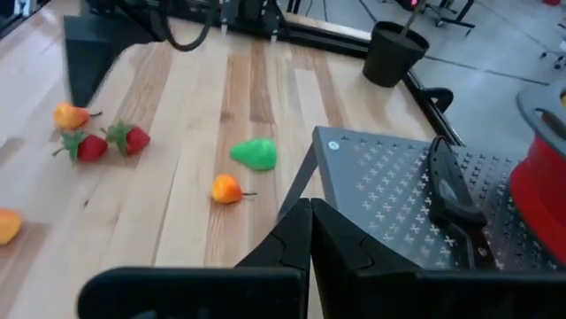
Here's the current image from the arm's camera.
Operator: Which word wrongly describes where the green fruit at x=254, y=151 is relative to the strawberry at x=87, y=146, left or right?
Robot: Left.
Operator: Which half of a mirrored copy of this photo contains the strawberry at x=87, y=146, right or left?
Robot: Right.
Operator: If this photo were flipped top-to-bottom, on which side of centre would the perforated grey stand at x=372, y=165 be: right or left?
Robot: Right.
